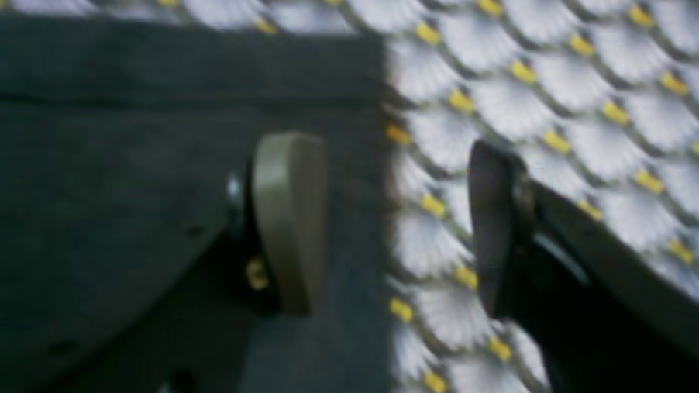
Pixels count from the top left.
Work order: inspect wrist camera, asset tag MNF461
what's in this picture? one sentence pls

Two dark gripper fingers hover over a dark hemmed cloth lying on a white scallop-patterned surface with yellow marks.

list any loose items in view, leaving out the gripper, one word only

Cloth

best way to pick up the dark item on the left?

Pinch it gently near its edge and lift slowly so it doesn't bunch up.

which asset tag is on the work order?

The asset tag is MNF461.

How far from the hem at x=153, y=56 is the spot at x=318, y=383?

Roughly 5.1 inches

